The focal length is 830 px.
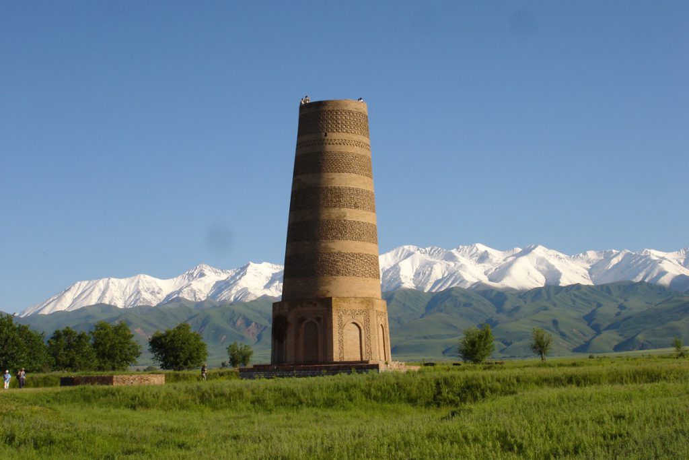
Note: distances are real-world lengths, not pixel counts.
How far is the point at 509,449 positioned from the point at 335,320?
19922 millimetres

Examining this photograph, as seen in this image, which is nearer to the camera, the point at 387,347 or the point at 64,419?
the point at 64,419

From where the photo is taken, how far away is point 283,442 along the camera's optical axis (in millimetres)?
23156

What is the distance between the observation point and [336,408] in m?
32.2

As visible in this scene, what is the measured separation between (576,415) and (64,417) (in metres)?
17.2

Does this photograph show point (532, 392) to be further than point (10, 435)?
Yes

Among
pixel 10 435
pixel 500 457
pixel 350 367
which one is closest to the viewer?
pixel 500 457

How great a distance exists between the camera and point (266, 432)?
25844mm

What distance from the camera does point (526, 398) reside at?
28.4 m

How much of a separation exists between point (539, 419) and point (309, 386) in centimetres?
1256

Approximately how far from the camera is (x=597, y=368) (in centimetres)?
3738

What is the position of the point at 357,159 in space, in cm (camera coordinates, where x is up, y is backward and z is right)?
(381, -4456, 71)

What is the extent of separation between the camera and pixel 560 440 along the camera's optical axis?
70.7 feet

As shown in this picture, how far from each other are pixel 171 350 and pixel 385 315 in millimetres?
41267

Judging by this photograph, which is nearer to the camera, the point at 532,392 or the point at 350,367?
the point at 532,392

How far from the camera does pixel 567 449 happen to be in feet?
68.6

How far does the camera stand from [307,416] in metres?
30.1

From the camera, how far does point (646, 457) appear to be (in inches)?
744

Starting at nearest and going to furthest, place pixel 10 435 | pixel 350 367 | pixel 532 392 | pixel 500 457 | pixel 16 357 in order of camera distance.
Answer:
pixel 500 457 → pixel 10 435 → pixel 532 392 → pixel 350 367 → pixel 16 357

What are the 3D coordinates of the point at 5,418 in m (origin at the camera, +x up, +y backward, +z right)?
(-6.15, -26.95, -11.08)

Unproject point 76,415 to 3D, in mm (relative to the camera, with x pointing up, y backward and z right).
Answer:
(-6643, -29531, -9591)

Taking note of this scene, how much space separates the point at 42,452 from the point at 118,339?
186 feet

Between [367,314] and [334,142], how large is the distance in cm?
943
